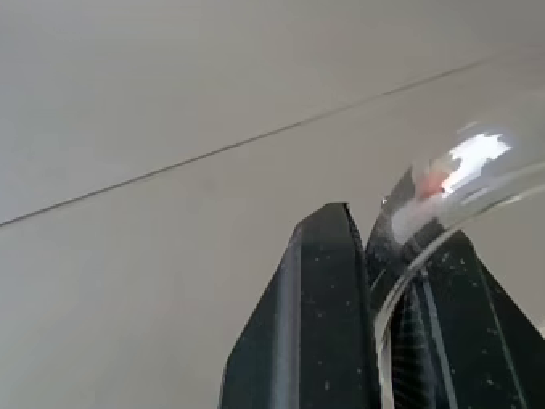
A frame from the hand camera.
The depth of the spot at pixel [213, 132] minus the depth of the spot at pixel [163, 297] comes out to fifty millimetres.
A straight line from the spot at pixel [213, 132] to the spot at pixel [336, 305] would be one hundred sixty-three millimetres long.
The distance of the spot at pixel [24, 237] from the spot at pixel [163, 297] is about forty-seven millimetres.
